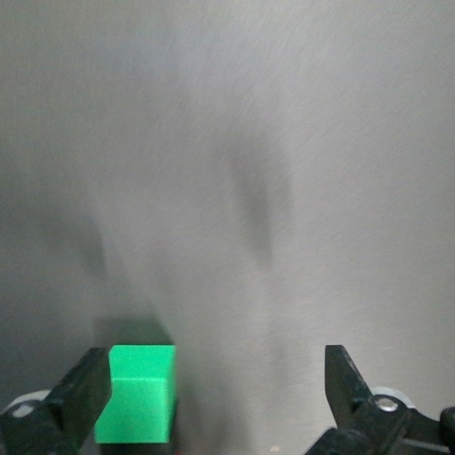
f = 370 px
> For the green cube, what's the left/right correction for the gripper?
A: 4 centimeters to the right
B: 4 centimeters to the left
B: 4 centimeters to the left
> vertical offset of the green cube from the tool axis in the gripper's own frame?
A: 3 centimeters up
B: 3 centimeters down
B: 3 centimeters down
